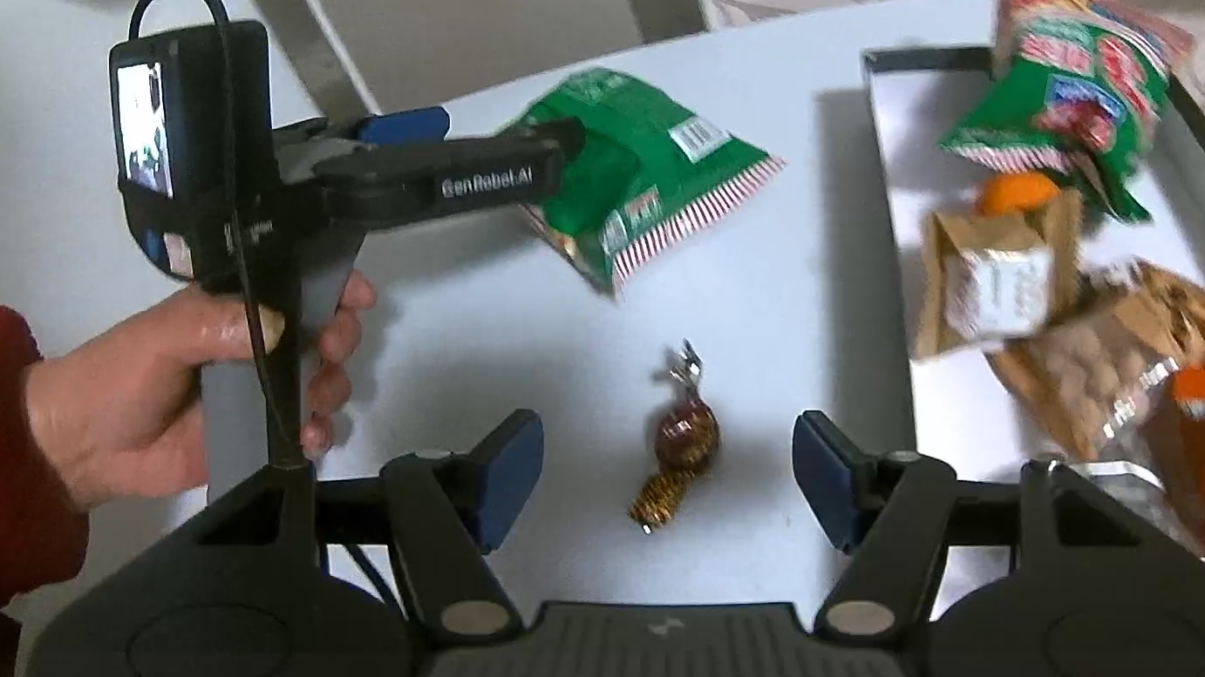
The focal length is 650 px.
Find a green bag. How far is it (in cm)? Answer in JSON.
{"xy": [645, 162], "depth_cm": 28.1}
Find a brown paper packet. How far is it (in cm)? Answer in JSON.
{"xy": [994, 275], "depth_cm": 20.0}
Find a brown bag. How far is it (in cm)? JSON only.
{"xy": [1116, 362], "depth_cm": 17.6}
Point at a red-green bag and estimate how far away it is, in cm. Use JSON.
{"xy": [1072, 101], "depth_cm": 21.7}
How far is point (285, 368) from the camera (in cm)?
19.9
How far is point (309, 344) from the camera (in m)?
0.22
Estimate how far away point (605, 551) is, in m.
0.22
